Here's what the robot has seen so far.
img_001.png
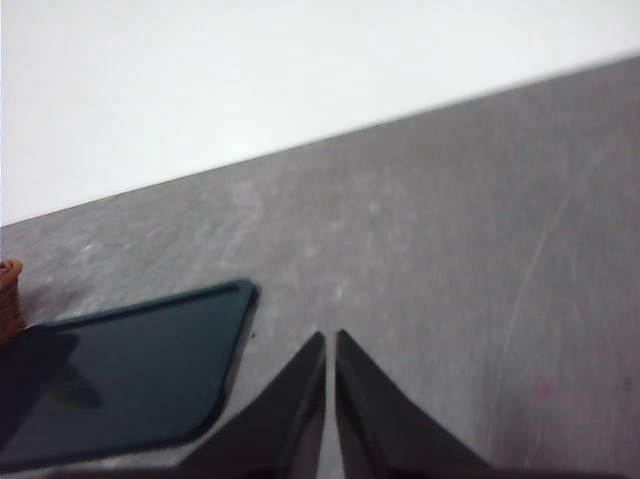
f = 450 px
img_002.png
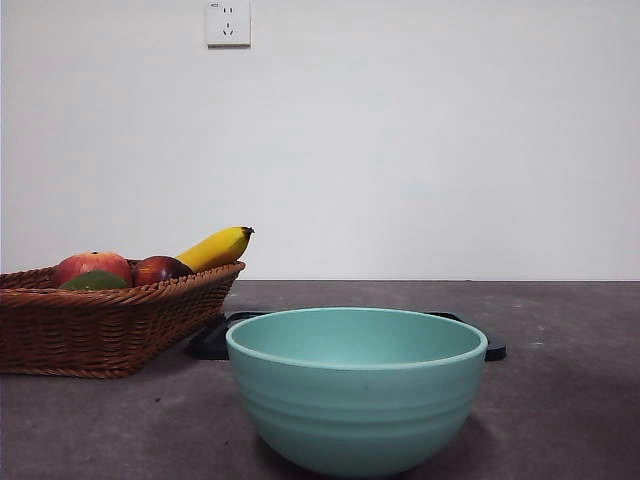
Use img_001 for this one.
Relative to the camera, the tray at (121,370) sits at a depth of 36.0 cm.
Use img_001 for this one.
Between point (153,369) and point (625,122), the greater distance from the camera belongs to point (625,122).
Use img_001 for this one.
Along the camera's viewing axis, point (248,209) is 56.2 cm out.
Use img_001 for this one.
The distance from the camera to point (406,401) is 8.5 cm.
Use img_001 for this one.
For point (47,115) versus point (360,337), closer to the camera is point (360,337).
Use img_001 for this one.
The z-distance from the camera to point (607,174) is 38.0 cm.
